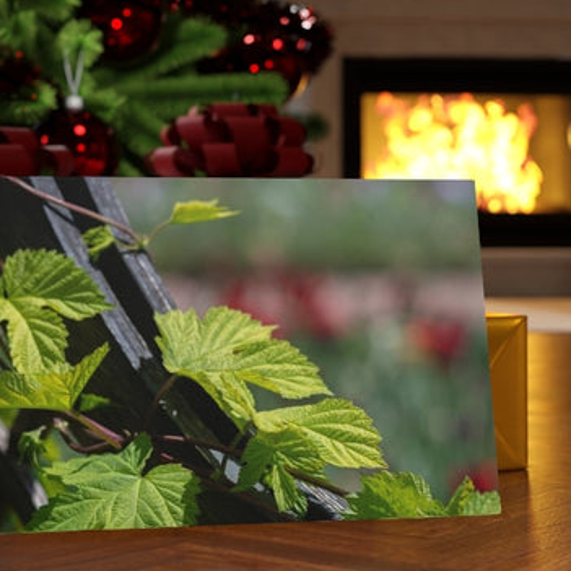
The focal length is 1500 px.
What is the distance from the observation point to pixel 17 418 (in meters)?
1.27

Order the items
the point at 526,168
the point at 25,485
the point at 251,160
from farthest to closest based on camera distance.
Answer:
the point at 526,168 > the point at 251,160 > the point at 25,485

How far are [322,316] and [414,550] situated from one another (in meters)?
0.24

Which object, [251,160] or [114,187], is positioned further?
[251,160]

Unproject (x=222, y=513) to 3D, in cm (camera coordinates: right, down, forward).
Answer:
(-5, 19, 130)

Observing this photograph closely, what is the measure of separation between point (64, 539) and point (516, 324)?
57 centimetres

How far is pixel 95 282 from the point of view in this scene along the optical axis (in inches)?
52.2

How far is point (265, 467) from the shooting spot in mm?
1312

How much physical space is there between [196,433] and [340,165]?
15.0 ft

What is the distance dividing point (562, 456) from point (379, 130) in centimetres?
422

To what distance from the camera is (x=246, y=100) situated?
279 cm

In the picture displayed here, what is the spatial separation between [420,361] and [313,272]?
0.13m

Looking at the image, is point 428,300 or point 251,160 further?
point 251,160

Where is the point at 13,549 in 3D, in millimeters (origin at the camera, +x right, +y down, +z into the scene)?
(-219, 212, 1218)

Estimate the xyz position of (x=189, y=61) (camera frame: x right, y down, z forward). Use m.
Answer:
(-0.18, -0.42, 2.79)

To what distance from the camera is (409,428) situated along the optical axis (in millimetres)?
1347

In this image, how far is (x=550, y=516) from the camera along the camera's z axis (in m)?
1.37

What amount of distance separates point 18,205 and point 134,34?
1.33 m

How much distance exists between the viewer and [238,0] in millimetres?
2796

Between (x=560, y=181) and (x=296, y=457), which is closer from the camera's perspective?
(x=296, y=457)

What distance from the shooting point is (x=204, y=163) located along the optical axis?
2523 mm

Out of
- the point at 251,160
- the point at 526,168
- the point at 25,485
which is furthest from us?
the point at 526,168

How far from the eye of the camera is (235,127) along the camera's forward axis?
2.53 metres
